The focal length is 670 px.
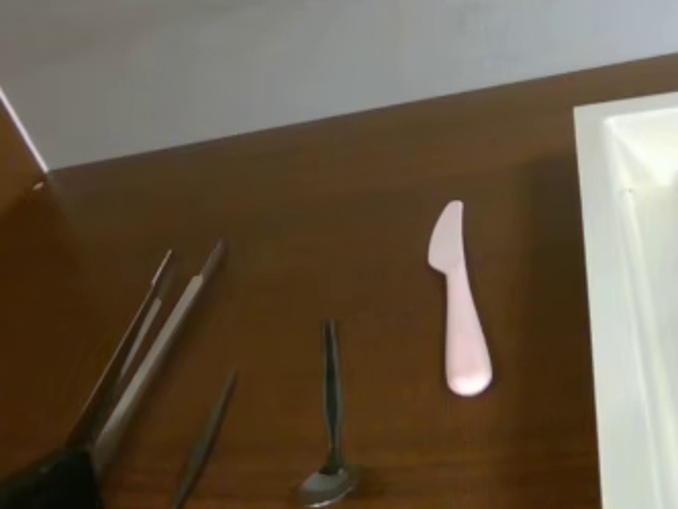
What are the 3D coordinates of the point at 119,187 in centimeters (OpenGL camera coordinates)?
(-20.3, 6.3, -64.9)

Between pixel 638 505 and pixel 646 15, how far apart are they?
44.6 centimetres

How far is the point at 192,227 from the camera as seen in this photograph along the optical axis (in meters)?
0.533

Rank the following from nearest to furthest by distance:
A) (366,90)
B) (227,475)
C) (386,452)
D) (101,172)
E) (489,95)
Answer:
(386,452) < (227,475) < (489,95) < (366,90) < (101,172)

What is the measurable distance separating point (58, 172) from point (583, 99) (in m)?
0.537

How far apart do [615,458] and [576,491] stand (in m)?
0.063

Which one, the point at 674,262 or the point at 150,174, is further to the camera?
the point at 150,174

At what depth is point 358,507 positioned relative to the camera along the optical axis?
27.9 cm

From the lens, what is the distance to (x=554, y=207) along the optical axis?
400 mm

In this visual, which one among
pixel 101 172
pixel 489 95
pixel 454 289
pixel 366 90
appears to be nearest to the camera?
pixel 454 289

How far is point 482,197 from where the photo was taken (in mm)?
437

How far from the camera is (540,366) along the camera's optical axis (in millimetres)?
305

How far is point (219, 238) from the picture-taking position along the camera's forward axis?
1.654ft

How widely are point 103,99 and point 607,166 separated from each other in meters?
0.526

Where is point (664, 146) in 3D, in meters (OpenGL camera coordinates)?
(0.189, 0.063, -0.364)

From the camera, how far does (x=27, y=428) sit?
39.7cm

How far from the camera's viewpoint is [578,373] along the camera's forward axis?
0.962 ft

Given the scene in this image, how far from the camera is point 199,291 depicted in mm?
452

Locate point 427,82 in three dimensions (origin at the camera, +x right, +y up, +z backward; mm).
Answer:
(80, 153, -584)

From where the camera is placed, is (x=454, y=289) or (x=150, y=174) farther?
(x=150, y=174)

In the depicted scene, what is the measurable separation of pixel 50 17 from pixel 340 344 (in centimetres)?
47.3

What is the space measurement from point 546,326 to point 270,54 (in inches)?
15.48
